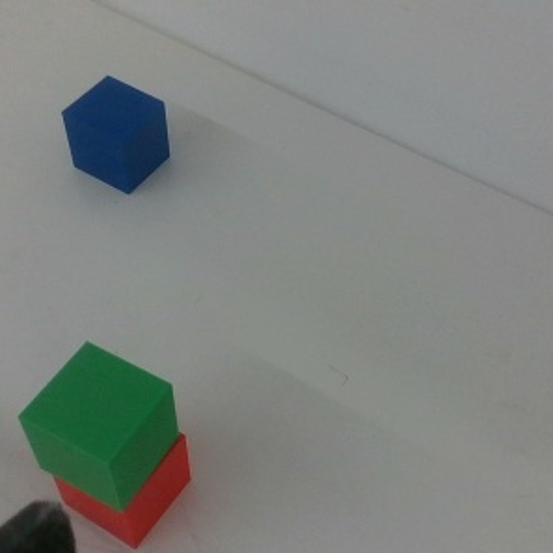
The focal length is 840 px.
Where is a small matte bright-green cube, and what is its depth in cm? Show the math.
Position in the image: (97, 419)
Endpoints: (60, 477), (142, 368)
Size in pixels = √((142 − 60)² + (477 − 368)²) = 136 px
Physical size ≈ 6.8 cm
Depth = focal length × physical size ÷ size in pixels = 840 × 6.8 ÷ 136 = 42.0 cm
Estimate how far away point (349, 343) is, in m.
0.542
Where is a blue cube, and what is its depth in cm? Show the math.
Position in the image: (114, 121)
Endpoints: (82, 97), (153, 168)
Size in pixels = √((153 − 82)² + (168 − 97)²) = 100 px
Physical size ≈ 6.8 cm
Depth = focal length × physical size ÷ size in pixels = 840 × 6.8 ÷ 100 = 57.1 cm
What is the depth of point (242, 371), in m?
0.525
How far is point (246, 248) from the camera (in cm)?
58.6
